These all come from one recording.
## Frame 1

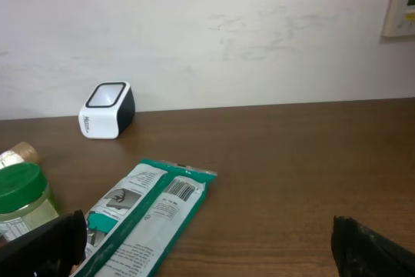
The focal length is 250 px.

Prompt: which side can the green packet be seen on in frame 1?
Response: left

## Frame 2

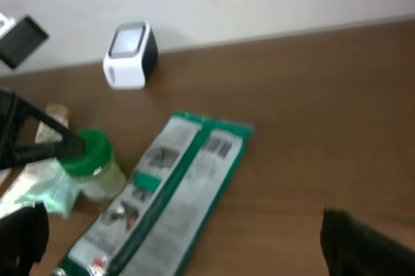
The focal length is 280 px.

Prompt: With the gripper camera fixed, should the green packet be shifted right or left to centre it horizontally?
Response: right

